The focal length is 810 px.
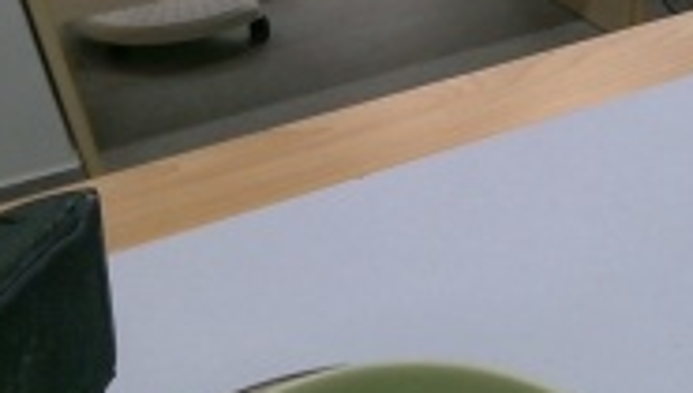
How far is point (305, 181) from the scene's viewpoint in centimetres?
40.1

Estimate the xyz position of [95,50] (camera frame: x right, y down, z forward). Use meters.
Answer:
(-0.576, -0.337, 1.878)

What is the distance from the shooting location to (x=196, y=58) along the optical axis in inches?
70.99

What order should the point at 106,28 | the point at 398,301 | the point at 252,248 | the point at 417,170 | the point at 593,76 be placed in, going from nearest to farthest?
the point at 398,301
the point at 252,248
the point at 417,170
the point at 593,76
the point at 106,28

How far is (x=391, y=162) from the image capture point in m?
0.408

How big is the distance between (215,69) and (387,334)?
5.013 feet

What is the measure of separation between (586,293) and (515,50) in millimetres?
1488

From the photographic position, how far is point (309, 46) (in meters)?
1.803

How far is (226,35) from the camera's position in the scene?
1.875 m

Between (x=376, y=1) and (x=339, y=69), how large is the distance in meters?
0.360

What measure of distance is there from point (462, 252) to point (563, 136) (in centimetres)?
9.6

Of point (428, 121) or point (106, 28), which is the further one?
point (106, 28)

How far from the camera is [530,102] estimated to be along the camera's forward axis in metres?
0.440

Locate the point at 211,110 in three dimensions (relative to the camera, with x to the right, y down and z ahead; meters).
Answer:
(-0.264, -0.171, 1.609)

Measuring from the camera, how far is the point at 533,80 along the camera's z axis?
0.460m

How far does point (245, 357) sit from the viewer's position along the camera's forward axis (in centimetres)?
28.4

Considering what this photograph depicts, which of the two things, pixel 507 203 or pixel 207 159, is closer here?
pixel 507 203

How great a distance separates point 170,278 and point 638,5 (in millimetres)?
1595

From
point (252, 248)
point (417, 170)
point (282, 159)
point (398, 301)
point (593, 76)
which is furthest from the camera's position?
point (593, 76)

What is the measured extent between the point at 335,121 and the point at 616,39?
0.614ft

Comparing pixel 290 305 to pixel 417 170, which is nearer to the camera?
pixel 290 305

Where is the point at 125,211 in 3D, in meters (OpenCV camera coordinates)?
(-0.106, 0.007, 0.395)

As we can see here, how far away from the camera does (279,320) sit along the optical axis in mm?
298
